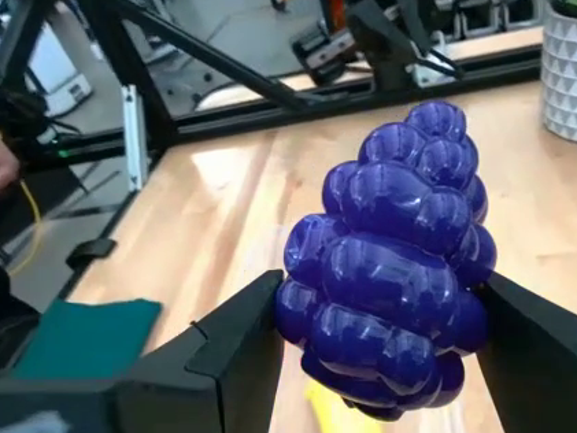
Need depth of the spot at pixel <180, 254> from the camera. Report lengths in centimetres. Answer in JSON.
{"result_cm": 49.8}
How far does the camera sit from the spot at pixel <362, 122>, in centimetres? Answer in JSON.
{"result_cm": 60.8}
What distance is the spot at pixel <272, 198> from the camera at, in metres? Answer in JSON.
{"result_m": 0.530}
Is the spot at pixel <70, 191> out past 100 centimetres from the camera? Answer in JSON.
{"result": true}
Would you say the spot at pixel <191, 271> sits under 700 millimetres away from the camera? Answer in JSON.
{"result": true}
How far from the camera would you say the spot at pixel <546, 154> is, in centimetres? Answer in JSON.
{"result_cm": 44.1}
